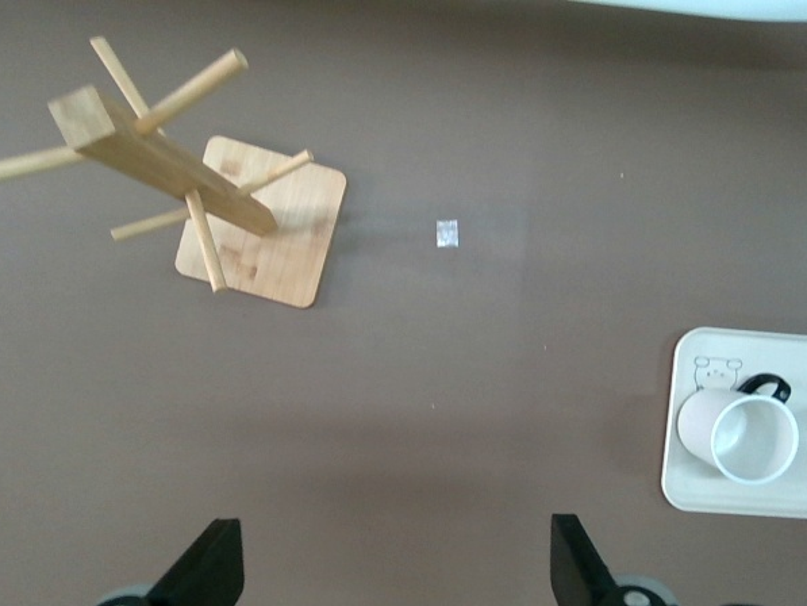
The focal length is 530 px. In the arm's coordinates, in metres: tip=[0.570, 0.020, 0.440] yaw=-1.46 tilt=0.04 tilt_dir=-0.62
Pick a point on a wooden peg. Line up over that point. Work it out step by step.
Wooden peg: pixel (195, 206)
Spot straight below the gripper: (413, 363)
Gap right in the picture ≈ -0.148 m
Gap up in the picture ≈ 0.141 m
Picture right, in the arm's axes = (cos(yaw), sin(yaw)) = (cos(-1.46), sin(-1.46)) = (0.111, -0.994)
Picture up, in the arm's axes = (-sin(yaw), cos(yaw)) = (0.994, 0.111)
Move = gap right · picture right + gap up · picture up = -0.148 · (0.111, -0.994) + 0.141 · (0.994, 0.111) = (0.124, 0.163) m
New position = tip + move = (0.570, 0.020) + (0.124, 0.163) = (0.694, 0.183) m
Distance to move = √(0.124² + 0.163²) = 0.205 m
Lined up to begin with (within 0.02 m)? 0.205 ≥ 0.02, so no
